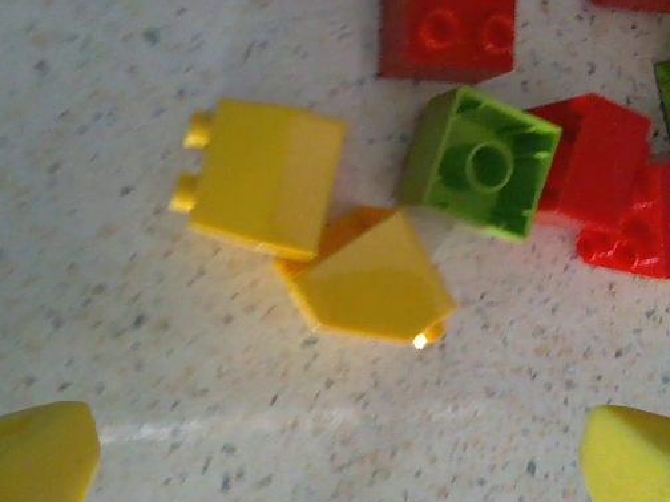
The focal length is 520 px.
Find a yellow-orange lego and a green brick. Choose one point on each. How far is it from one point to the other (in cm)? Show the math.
Yellow-orange lego: pixel (263, 187), depth ~ 11.4 cm
Green brick: pixel (481, 154), depth ~ 13.8 cm
Difference in the image plane ~ 5.6 cm
Depth difference = 13.8 - 11.4 = 2.4 cm
Distance = sqrt(difference in the image plane**2 + depth difference**2) = sqrt(5.6**2 + 2.4**2) = 6.1 cm
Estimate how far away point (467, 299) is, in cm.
16.0
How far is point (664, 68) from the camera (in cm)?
16.5
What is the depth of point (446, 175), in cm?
13.7
